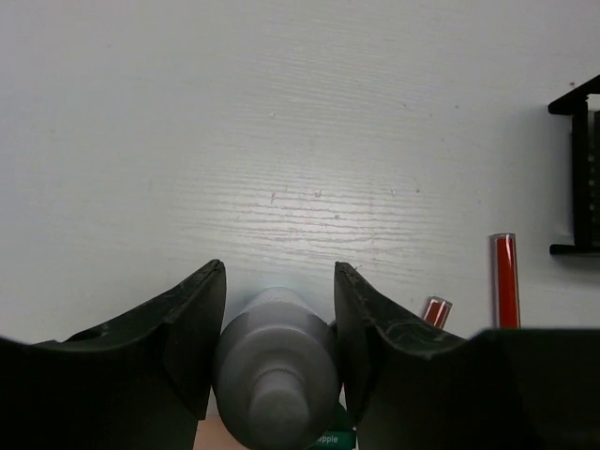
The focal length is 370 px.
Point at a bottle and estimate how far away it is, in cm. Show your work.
Position in the image: (277, 370)
Edge pixels: (214, 368), (337, 368)
Size in the image = 337 − 214 = 123 px
Physical size ≈ 3.5 cm
Depth = focal length × physical size ÷ size in the image = 370 × 3.5 ÷ 123 = 10.5 cm
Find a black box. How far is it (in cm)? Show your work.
Position in the image: (582, 178)
Edge pixels: (573, 89), (573, 253)
Size in the image = 253 − 89 = 164 px
Physical size ≈ 10.8 cm
Depth = focal length × physical size ÷ size in the image = 370 × 10.8 ÷ 164 = 24.4 cm
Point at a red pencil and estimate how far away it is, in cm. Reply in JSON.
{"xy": [503, 282], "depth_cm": 23.8}
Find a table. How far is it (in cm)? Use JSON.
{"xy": [282, 112], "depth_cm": 24.9}
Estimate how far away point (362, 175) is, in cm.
24.7
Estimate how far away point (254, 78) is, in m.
0.250
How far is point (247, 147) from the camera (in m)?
0.245
